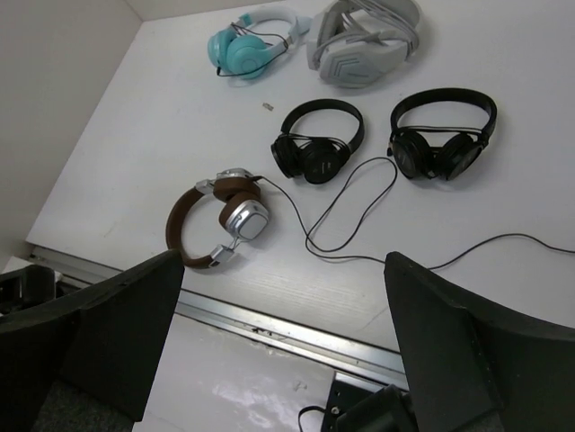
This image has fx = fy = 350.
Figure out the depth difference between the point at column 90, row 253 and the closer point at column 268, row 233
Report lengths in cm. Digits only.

13.7

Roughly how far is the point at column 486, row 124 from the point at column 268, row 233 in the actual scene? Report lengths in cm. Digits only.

36.5

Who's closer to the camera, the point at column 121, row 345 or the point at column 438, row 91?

point at column 121, row 345

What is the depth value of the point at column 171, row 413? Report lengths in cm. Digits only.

52.6

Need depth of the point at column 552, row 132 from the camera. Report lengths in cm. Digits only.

49.1

